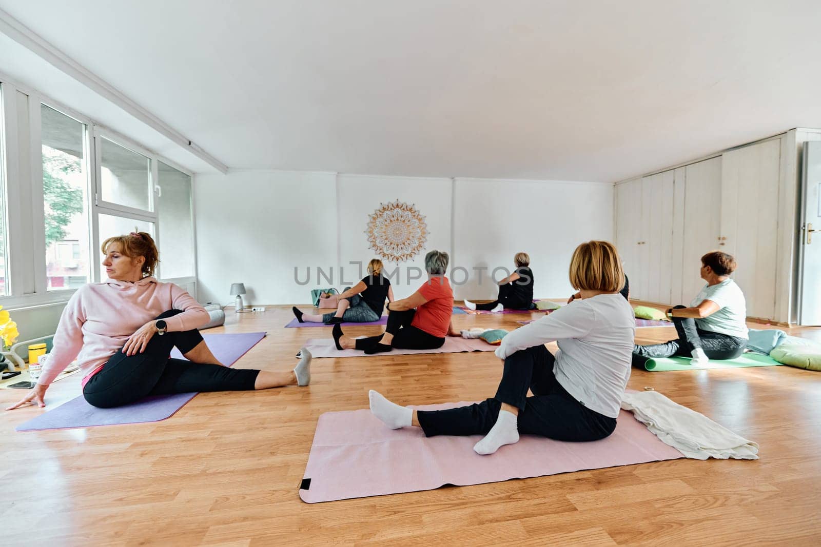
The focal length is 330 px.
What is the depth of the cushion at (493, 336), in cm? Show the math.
Edge pixels: (479, 336), (508, 332)
Real size ≈ 30.4 cm
Apparent size = √((508 - 479)² + (336 - 332)²) = 29 px
Depth = focal length · real size / apparent size = 330 · 30.4 / 29 = 345.9 cm
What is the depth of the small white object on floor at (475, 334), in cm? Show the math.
Edge pixels: (460, 331), (492, 334)
Real size ≈ 35.4 cm
Apparent size = √((492 - 460)² + (334 - 331)²) = 32 px
Depth = focal length · real size / apparent size = 330 · 35.4 / 32 = 365.1 cm
